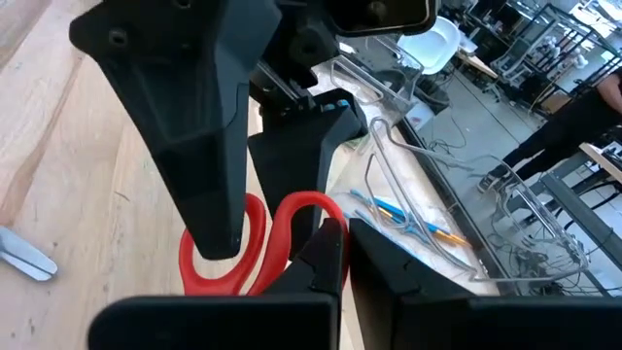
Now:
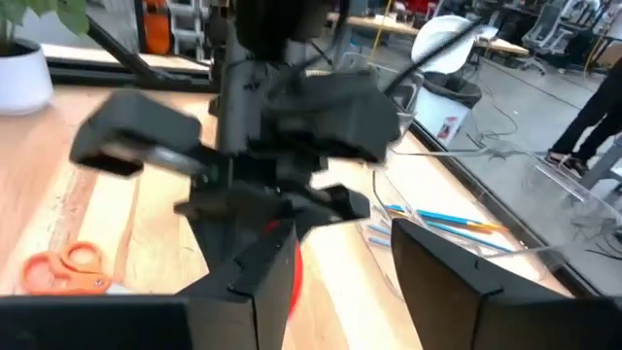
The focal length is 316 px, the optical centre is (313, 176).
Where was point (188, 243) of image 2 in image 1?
[122, 189]
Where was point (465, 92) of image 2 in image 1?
[435, 98]
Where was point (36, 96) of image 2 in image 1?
out of view
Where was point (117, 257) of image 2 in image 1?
[12, 185]
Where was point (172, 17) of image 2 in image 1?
out of view
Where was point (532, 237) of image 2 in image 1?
[491, 257]
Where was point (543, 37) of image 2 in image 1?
[508, 68]
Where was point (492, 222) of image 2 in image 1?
[457, 235]
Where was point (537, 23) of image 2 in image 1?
[507, 53]
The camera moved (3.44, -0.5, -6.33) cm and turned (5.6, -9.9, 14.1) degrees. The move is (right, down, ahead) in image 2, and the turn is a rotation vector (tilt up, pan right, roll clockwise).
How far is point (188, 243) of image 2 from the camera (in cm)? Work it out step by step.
In image 1: (122, 189)
Lens distortion: small
With the camera's turn undone = (122, 189) rotated by (-5.6, 9.9, -14.1) degrees = (199, 254)
Parallax in x = 199 - 188 = 11 px
Pixels from centre = 199 - 313 = -114 px
Depth = (focal length * move right - pixels from centre * move ahead) / parallax = (316 * 3.44 - (-114) * (-6.33)) / 11 = (1087.04 - 721.62) / 11 = 365.42 / 11 = 33.2 cm
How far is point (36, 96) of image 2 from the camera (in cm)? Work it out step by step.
In image 1: out of view, so can't triangulate
Depth by eye ~ 45.4 cm
